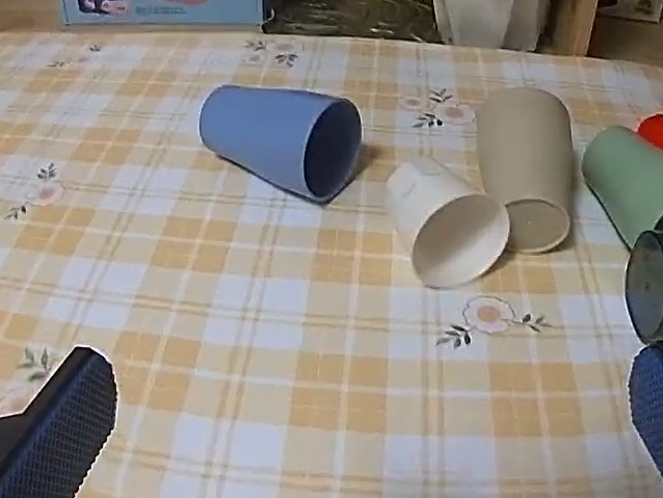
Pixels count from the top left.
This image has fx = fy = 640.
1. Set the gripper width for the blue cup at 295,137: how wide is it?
2.5 inches, roughly.
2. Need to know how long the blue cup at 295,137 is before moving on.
I'd put the blue cup at 295,137 at 4.7 inches.
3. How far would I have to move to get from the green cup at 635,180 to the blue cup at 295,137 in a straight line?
It's about 8.9 inches.
